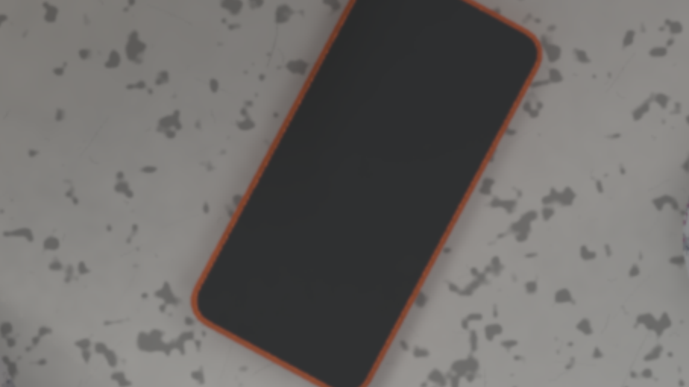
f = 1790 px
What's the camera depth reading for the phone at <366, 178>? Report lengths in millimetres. That's 619 mm.
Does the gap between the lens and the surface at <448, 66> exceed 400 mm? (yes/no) Yes.
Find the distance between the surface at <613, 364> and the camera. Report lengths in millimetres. Looks like 631 mm.
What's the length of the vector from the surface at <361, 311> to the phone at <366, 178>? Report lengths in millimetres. The distance is about 46 mm.
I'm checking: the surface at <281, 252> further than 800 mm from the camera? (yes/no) No.
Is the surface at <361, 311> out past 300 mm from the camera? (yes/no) Yes.
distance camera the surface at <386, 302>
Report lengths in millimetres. I'd say 619 mm.
